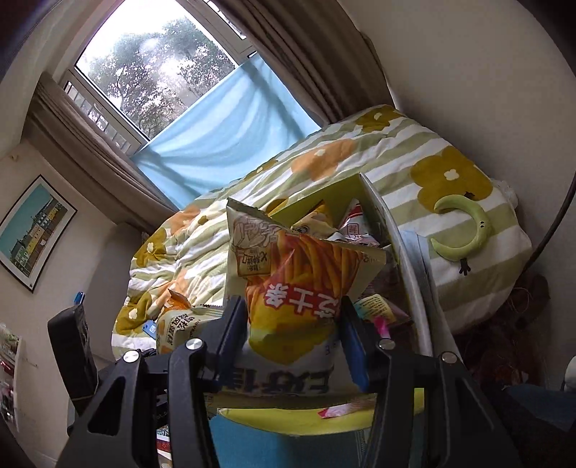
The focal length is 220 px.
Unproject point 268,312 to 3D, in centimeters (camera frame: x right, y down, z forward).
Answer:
(-0.9, 3.0, 9.4)

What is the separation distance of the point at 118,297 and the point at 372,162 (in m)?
1.64

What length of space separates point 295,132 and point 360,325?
155.5cm

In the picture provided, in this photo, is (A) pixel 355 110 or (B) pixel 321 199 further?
(A) pixel 355 110

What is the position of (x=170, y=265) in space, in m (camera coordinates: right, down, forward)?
(-0.735, 0.130, 1.223)

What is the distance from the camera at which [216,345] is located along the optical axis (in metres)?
0.07

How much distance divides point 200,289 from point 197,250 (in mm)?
261

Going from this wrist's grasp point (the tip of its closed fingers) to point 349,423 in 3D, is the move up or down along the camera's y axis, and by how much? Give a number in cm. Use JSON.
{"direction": "down", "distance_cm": 12.5}

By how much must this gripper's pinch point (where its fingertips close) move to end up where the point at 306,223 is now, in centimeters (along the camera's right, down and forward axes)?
(2.1, -6.3, 14.8)

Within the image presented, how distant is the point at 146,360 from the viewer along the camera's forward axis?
0.07 meters

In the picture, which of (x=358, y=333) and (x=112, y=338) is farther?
(x=112, y=338)

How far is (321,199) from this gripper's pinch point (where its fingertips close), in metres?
0.25

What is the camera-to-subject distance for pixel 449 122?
64.8 centimetres

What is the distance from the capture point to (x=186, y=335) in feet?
0.35

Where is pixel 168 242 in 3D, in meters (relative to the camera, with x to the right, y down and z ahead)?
(-0.775, -0.011, 1.266)

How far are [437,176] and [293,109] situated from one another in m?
1.10

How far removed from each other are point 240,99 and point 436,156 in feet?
3.96

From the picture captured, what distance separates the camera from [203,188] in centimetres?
162.5

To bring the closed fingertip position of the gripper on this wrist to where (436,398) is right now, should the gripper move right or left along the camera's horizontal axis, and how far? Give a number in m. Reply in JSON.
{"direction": "right", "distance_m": 0.050}

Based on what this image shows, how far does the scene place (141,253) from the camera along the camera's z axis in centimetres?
125.6

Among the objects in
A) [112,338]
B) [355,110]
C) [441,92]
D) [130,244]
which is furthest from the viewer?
[130,244]

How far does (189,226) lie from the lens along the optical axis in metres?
1.23

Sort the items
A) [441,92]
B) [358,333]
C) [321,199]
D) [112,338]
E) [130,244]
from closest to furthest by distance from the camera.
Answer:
1. [358,333]
2. [321,199]
3. [441,92]
4. [112,338]
5. [130,244]

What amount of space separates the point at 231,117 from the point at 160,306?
1249 mm

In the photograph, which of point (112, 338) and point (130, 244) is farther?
point (130, 244)

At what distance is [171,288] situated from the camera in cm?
105.3

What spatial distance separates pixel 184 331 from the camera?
0.350ft
